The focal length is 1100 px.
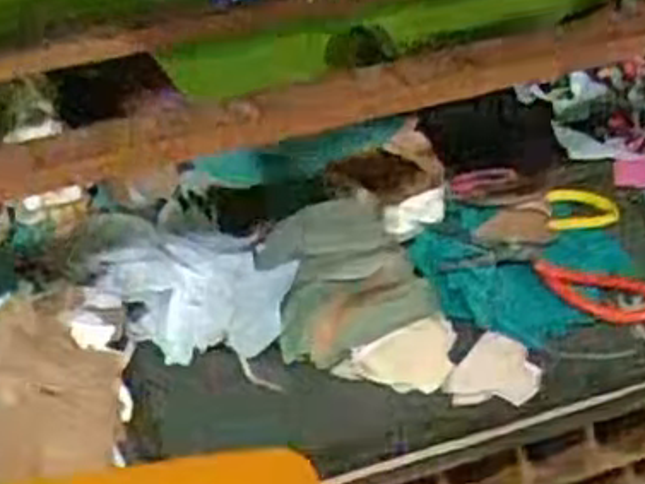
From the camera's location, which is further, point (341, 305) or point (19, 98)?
point (19, 98)

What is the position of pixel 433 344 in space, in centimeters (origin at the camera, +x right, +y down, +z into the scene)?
(9.2, 8.5, 92.0)

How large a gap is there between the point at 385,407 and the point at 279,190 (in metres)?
0.31

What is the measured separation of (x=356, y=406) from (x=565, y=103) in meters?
0.43

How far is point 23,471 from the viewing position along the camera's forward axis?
0.89 m

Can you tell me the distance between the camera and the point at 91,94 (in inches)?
40.90

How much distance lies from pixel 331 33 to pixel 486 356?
0.42m

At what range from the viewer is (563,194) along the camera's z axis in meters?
1.03

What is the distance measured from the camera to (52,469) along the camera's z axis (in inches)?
35.10

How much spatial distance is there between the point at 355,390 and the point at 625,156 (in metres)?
0.41

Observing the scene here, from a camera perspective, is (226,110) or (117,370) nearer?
(226,110)

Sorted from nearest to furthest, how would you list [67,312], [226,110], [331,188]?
[226,110] → [67,312] → [331,188]

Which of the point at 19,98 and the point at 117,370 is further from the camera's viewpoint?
the point at 19,98

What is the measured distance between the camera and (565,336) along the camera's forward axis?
3.048 feet

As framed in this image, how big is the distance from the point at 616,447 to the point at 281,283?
0.42 m

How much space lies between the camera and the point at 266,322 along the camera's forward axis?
3.018ft

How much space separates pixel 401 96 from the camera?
2.618ft

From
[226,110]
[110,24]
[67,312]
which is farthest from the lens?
[67,312]

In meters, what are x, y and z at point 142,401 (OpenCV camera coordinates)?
(-0.145, 0.128, 0.894)

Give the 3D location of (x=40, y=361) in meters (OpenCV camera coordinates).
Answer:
(-0.233, 0.098, 0.909)

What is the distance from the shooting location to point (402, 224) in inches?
38.60

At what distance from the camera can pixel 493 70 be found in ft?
2.62

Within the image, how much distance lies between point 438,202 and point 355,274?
0.12 meters
